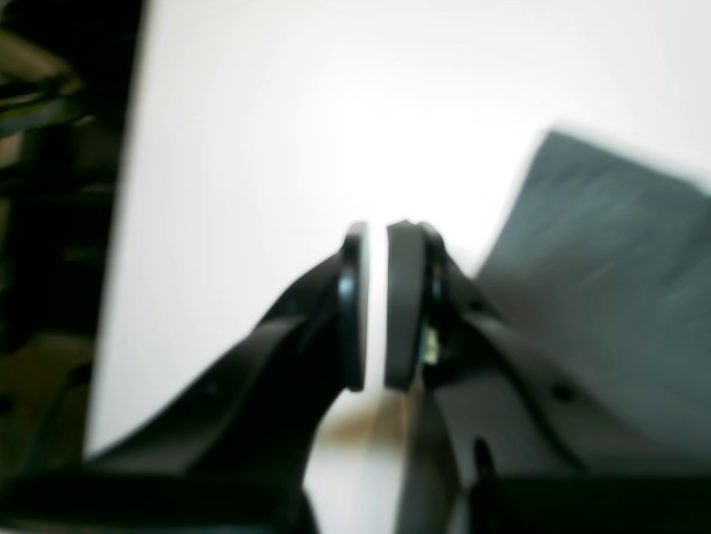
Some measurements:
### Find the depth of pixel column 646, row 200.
169 mm.

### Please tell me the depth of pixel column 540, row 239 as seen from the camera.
185 mm.

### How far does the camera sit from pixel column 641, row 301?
169 mm.

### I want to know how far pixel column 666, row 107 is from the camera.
168 mm.

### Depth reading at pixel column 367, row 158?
214 mm.

